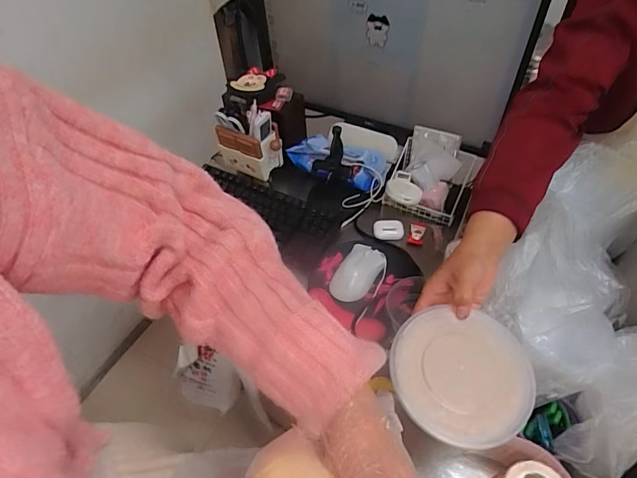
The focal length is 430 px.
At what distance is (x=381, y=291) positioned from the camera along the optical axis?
777mm

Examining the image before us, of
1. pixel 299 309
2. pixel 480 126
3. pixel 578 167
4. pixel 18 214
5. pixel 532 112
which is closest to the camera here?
pixel 18 214

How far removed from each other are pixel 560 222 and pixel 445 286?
0.210 metres

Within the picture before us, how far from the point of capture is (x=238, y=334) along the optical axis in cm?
34.3

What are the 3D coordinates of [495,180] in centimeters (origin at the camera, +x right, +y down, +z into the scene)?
(22.4, -7.4, 54.8)

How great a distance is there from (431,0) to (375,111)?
0.377m

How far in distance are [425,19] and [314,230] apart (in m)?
0.403

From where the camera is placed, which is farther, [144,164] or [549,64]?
[549,64]

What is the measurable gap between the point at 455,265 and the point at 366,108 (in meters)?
0.619

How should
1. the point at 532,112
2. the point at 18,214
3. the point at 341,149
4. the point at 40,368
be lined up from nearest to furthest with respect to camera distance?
1. the point at 18,214
2. the point at 40,368
3. the point at 532,112
4. the point at 341,149

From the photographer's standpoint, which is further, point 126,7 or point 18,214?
point 126,7

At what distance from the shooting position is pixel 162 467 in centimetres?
50.1

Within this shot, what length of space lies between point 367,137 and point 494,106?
0.313 m

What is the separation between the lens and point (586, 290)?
58.3 centimetres

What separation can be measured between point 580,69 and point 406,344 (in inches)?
16.57

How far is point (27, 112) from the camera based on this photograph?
22.5 centimetres

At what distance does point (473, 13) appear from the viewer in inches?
27.56

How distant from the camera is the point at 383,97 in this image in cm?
97.0

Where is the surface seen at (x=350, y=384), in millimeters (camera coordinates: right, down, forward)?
(23, 104, 304)

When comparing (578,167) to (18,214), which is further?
(578,167)

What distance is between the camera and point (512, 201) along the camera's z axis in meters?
0.544

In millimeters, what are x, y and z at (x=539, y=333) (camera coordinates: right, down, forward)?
(279, 120, 545)

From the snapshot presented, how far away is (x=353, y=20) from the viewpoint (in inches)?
28.78
